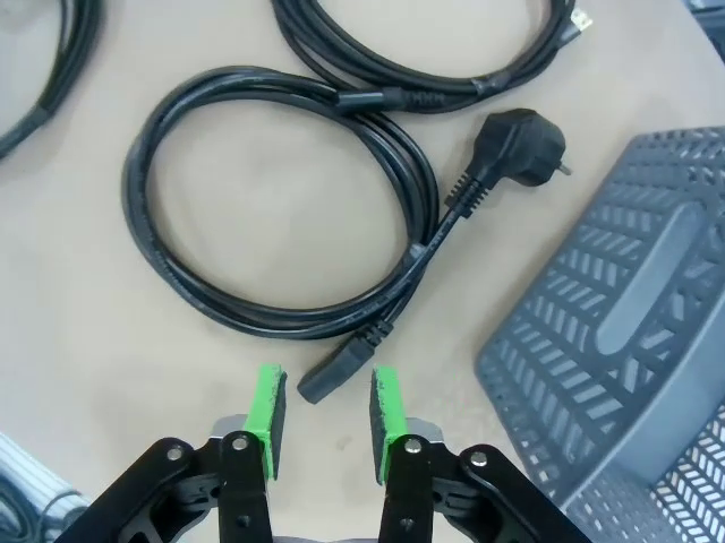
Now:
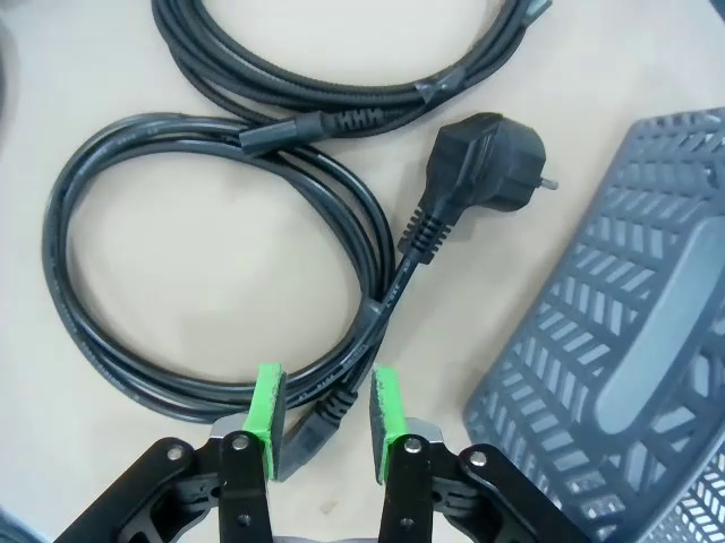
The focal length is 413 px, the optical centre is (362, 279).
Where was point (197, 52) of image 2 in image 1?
[302, 24]
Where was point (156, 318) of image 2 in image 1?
[225, 242]
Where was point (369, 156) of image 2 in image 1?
[428, 129]
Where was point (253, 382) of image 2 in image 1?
[303, 309]
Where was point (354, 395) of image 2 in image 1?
[390, 326]
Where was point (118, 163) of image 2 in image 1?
[216, 102]
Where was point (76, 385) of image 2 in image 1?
[127, 303]
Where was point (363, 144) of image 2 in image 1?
[424, 119]
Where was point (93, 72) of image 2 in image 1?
[200, 23]
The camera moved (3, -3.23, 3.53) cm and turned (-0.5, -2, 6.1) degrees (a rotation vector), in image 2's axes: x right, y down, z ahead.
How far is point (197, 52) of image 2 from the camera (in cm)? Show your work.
Same point in image 1: (302, 24)
Lens distortion: too large to triangulate
Depth by eye ≈ 14.1 cm
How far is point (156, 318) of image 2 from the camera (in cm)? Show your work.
Same point in image 1: (225, 242)
Lens distortion: too large to triangulate
Depth by eye ≈ 17.9 cm
